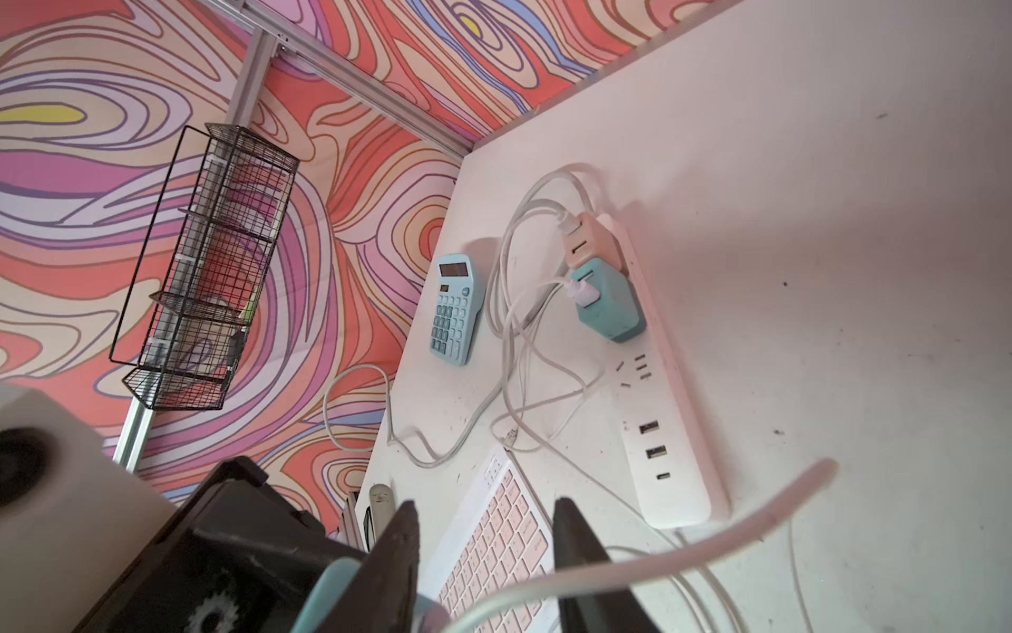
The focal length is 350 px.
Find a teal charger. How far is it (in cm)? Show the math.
Pixel: (613, 315)
Endpoints: (577, 311), (634, 290)
Span in pixels = sqrt((634 - 577)^2 + (311 - 290)^2) = 61 px
Real span ≈ 4.3 cm
Distance from the camera = focal length * real span / span in pixels = 350 * 4.3 / 61 = 24.7 cm
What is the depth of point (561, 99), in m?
0.499
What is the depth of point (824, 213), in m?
0.199
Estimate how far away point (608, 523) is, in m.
0.255
